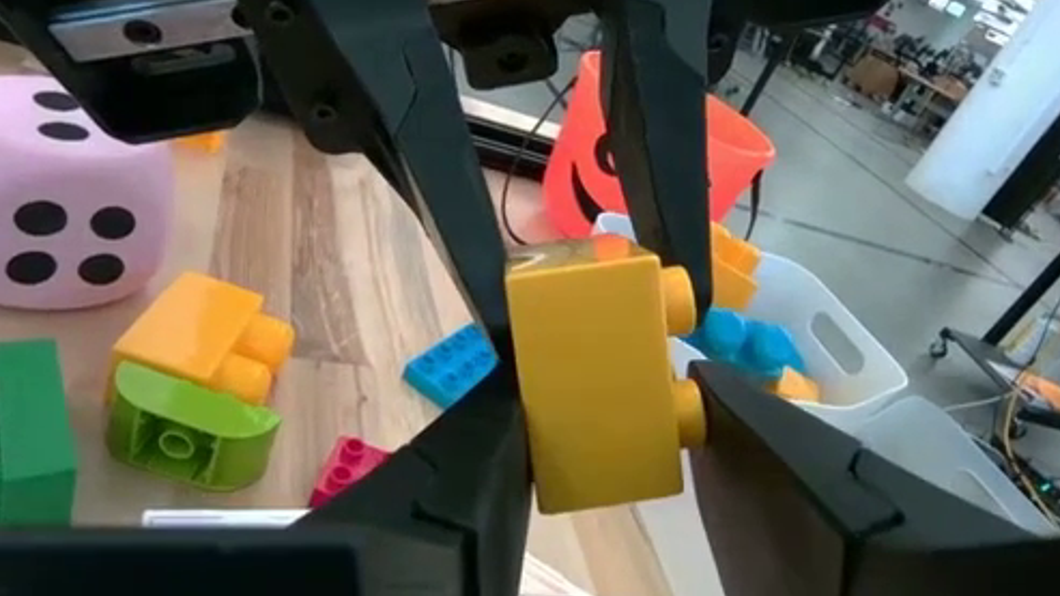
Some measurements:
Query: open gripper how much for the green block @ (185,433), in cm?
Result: My estimate is 3.8 centimeters.
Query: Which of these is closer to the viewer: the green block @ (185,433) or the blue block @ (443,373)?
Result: Going with the green block.
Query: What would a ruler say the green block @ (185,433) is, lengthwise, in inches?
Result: Maybe 2.3 inches.
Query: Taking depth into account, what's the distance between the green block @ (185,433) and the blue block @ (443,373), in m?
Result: I'd say 0.136 meters.
